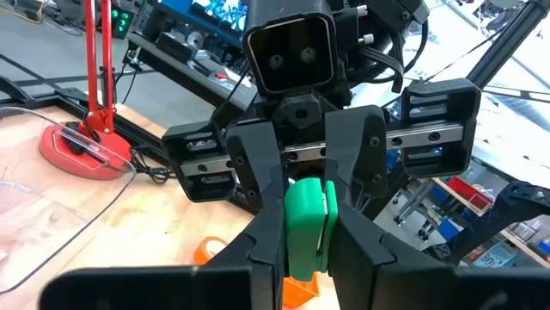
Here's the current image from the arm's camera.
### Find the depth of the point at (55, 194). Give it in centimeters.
Maybe 39.5 cm.

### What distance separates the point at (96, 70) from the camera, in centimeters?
The depth is 47.0 cm.

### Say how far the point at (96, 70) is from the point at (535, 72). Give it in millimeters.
It's about 4294 mm.

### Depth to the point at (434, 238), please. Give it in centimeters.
The camera is 395.2 cm from the point at (434, 238).

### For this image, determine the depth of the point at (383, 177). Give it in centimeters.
15.9 cm from the camera.

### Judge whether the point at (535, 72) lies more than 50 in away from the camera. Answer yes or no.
Yes

